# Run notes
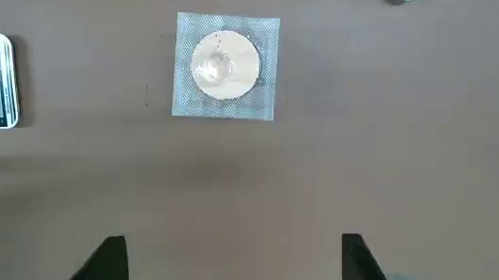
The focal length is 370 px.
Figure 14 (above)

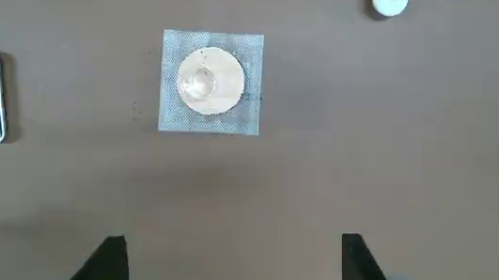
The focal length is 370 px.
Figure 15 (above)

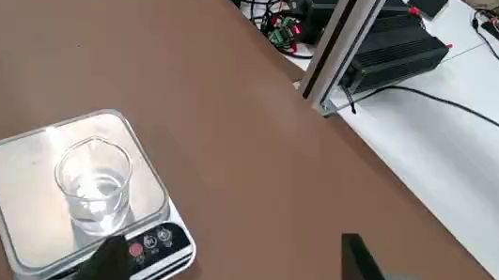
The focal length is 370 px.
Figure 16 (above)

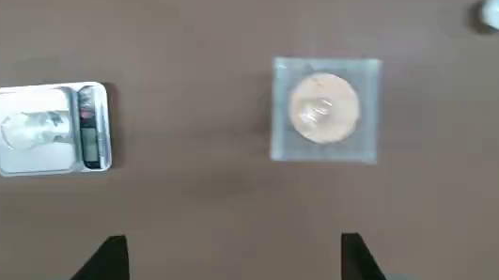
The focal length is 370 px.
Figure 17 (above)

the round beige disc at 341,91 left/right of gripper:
right
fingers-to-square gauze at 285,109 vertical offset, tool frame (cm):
2.1 up
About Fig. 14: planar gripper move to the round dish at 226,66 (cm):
2.9 to the left, then 7.3 up
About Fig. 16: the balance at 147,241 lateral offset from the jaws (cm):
10.0 to the left
